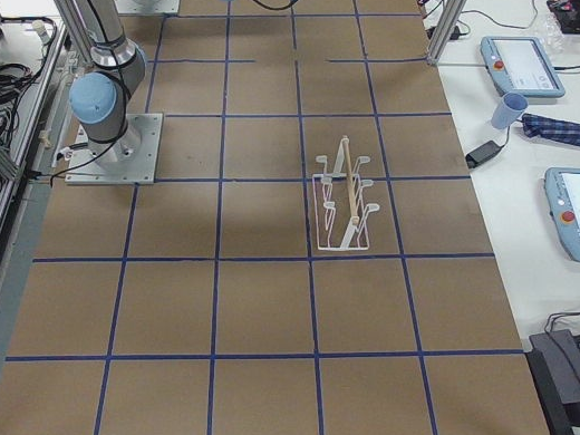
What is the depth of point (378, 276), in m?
1.033
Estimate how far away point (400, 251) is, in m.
1.068
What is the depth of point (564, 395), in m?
0.897
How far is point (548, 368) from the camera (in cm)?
92.2
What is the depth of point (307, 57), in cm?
142.3
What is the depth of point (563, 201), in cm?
118.3
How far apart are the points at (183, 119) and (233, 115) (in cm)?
15.8
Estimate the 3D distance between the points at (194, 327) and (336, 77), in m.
0.916
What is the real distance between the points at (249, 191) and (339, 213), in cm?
25.8
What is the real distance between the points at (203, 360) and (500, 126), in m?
1.174
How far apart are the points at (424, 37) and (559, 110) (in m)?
0.517
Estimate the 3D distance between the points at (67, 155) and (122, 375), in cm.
65.7
